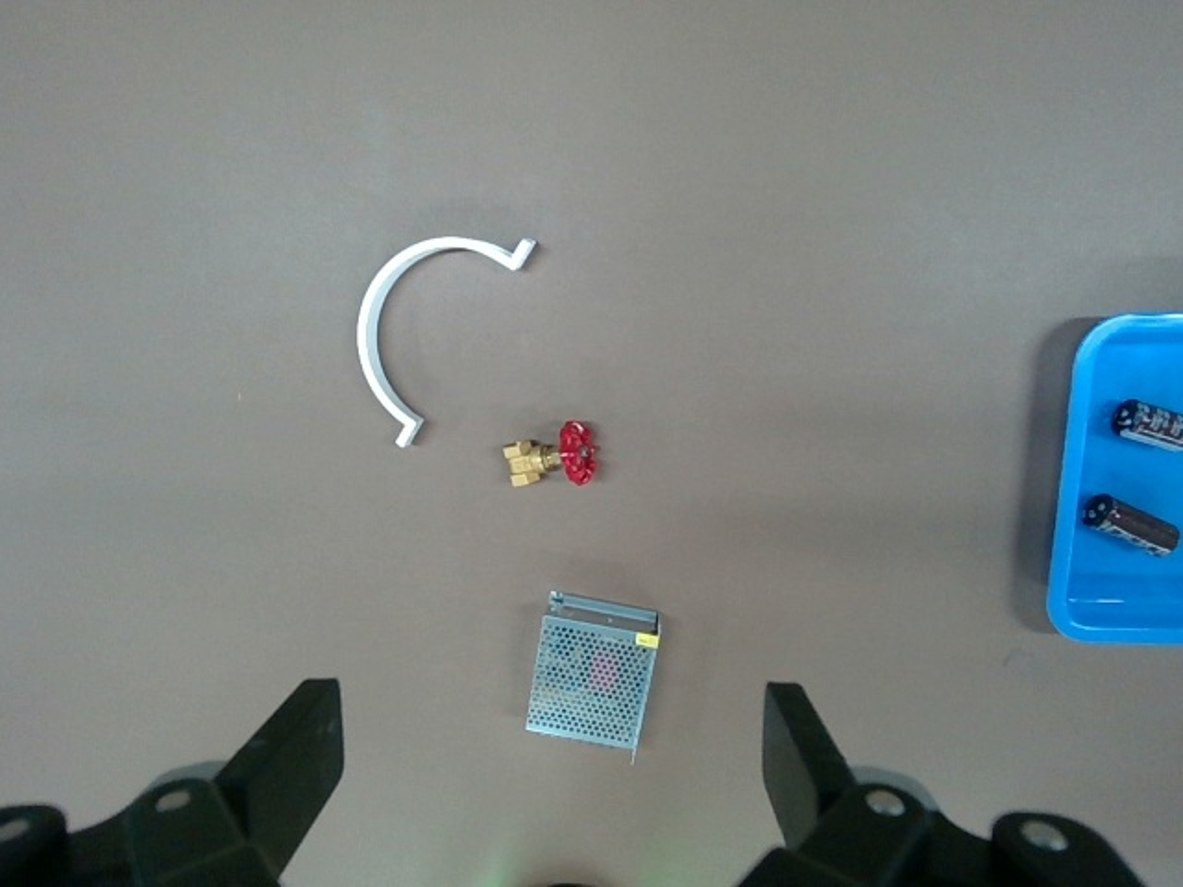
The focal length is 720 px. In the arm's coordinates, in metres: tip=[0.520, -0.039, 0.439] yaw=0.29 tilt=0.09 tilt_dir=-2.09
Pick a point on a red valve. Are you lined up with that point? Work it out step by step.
Red valve: pixel (577, 444)
Going straight down, the gripper lands at: (620, 445)
Error right in the picture: about -0.032 m
Error up in the picture: about 0.007 m
Picture right, in the arm's axes = (cos(yaw), sin(yaw)) = (cos(0.29), sin(0.29)) = (0.958, 0.286)
Picture up, in the arm's axes = (-sin(yaw), cos(yaw)) = (-0.286, 0.958)
Move = error right * picture right + error up * picture up = -0.032 * (0.958, 0.286) + 0.007 * (-0.286, 0.958) = (-0.033, -0.002) m
Target = tip + move = (0.520, -0.039) + (-0.033, -0.002) = (0.487, -0.041) m
Length of the move = sqrt((-0.033)^2 + (-0.002)^2) = 0.033 m
Lined up (within 0.02 m)? 0.033 >= 0.02, so no
